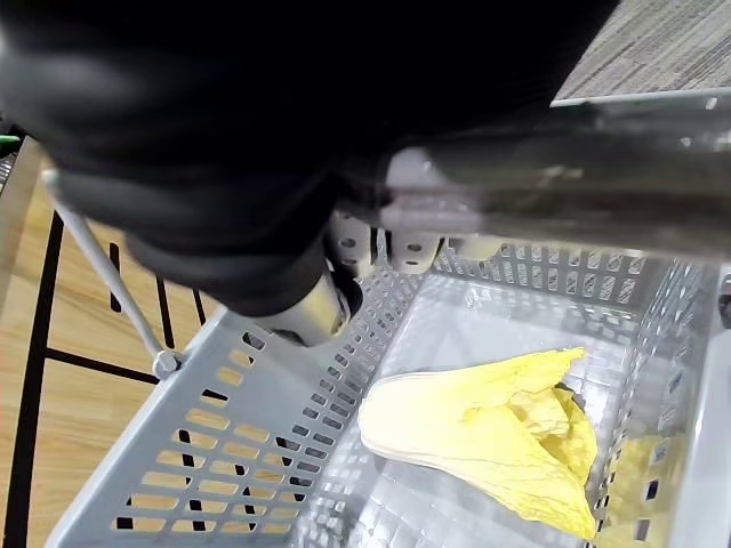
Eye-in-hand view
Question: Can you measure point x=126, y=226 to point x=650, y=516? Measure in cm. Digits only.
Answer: 19.4

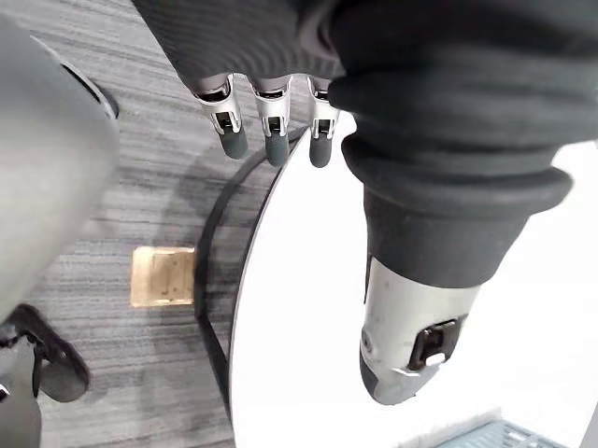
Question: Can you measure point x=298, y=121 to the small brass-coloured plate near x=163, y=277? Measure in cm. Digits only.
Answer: 45.1

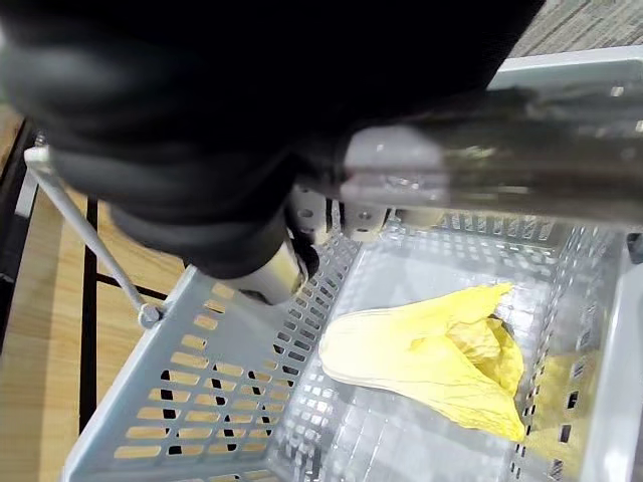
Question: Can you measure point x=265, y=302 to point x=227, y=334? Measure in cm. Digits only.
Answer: 15.9

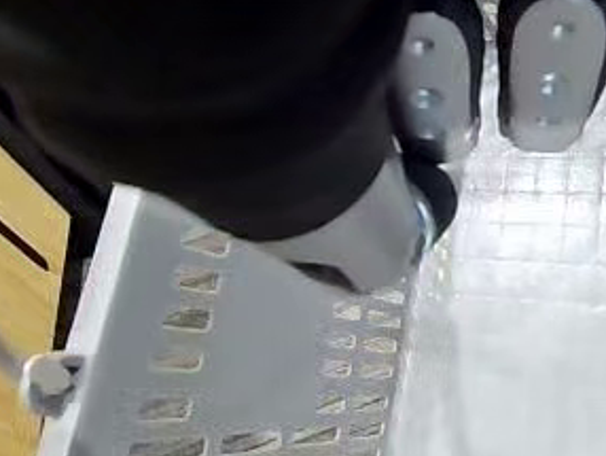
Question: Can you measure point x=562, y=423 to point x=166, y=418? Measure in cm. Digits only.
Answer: 19.6

